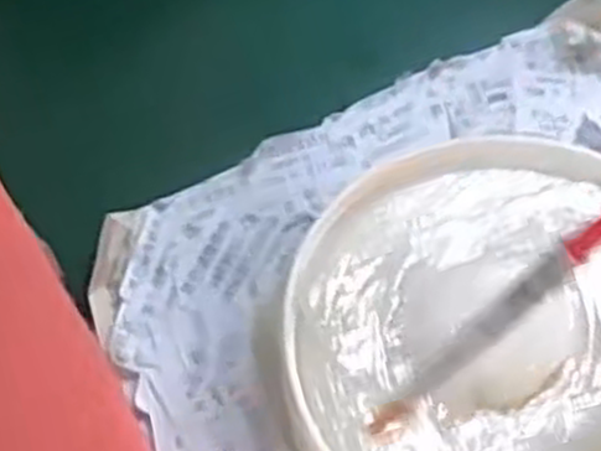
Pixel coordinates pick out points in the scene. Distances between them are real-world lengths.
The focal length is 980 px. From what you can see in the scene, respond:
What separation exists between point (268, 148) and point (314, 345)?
0.071 m

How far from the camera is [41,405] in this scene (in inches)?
9.64

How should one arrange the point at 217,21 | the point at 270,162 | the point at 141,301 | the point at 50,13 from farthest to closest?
the point at 217,21
the point at 50,13
the point at 270,162
the point at 141,301

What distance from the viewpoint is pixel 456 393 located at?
241 millimetres

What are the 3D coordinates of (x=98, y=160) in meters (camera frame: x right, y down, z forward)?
(-0.080, -0.026, 0.384)

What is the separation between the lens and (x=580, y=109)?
1.003 feet

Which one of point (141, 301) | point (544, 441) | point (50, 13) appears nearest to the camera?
point (544, 441)

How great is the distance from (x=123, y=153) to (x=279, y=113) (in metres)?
0.074

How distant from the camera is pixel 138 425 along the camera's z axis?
0.805 ft

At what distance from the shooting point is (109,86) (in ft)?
1.263

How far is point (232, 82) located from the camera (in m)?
0.413

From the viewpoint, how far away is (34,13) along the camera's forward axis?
36.3 cm

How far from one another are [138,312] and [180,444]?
3.9 centimetres

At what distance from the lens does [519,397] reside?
0.243 m

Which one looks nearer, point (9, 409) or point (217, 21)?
point (9, 409)

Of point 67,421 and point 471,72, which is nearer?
point 67,421

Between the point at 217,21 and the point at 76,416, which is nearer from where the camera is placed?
the point at 76,416

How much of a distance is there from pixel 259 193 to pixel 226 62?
0.446ft

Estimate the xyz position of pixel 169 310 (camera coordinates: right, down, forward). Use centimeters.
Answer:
(-3.6, 2.3, 26.7)

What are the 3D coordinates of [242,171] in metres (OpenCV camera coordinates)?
(-0.018, -0.016, 0.293)

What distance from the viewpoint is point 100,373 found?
0.251 m

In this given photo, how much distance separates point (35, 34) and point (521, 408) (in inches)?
8.99

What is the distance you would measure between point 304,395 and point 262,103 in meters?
0.201
